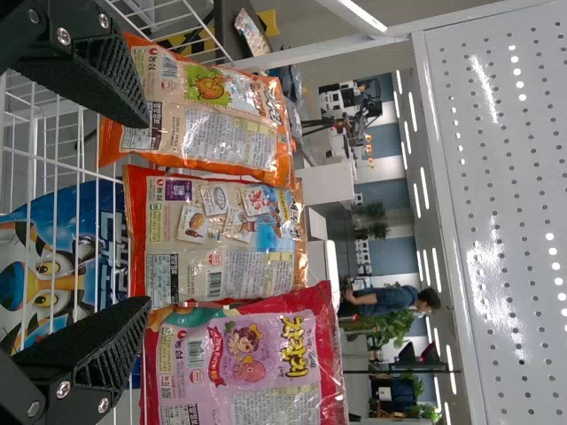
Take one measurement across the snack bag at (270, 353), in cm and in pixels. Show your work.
True size ≈ 20.8 cm
Edge pixels: (145, 353), (339, 353)
Size in the image = 339 − 145 = 194 px
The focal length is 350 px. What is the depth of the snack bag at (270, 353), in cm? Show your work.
Distance from the camera = focal length × true size ÷ size in the image = 350 × 20.8 ÷ 194 = 37.5 cm
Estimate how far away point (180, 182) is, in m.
0.400
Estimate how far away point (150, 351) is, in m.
0.371
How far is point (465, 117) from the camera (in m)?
0.411
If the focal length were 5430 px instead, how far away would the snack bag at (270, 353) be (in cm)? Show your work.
Distance from the camera = focal length × true size ÷ size in the image = 5430 × 20.8 ÷ 194 = 582.2 cm
